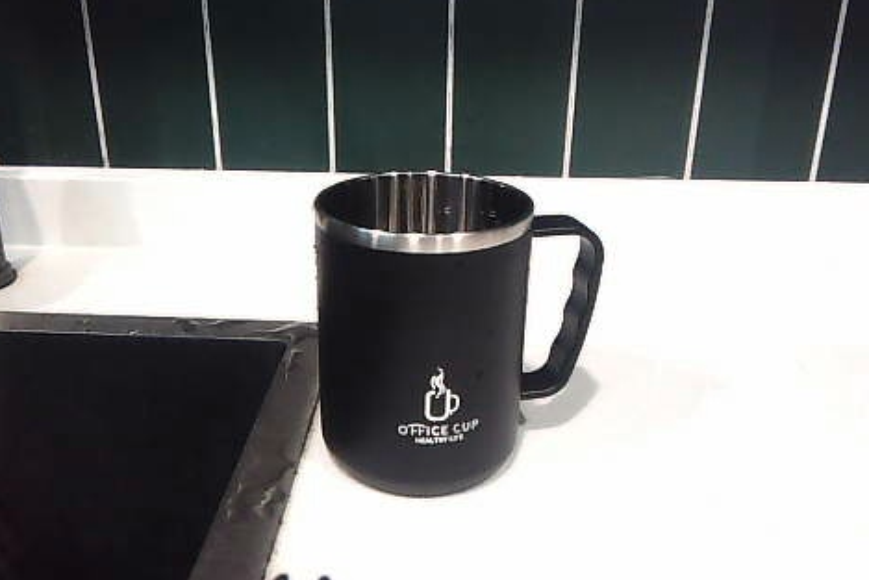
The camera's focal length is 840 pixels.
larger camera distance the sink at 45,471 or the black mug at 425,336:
The sink.
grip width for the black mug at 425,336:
0.11 m.
